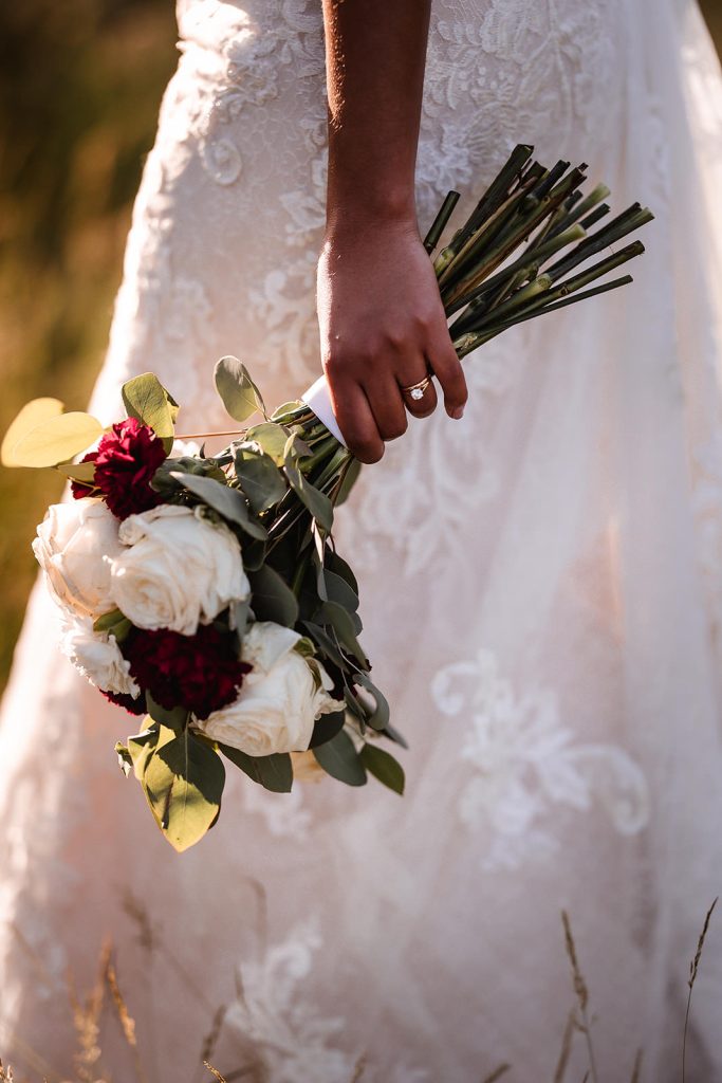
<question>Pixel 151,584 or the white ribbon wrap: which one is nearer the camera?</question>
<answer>Pixel 151,584.</answer>
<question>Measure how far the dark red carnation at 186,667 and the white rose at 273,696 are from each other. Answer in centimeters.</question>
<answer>5.0 cm.</answer>
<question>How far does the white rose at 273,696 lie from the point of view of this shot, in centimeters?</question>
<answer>78.9 cm.</answer>
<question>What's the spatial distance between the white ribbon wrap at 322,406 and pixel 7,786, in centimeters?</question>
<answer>43.6 cm.</answer>
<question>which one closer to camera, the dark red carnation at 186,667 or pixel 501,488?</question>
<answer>The dark red carnation at 186,667.</answer>
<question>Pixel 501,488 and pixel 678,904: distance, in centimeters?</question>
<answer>32.7 cm.</answer>
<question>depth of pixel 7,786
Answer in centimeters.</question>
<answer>113.0 cm.</answer>
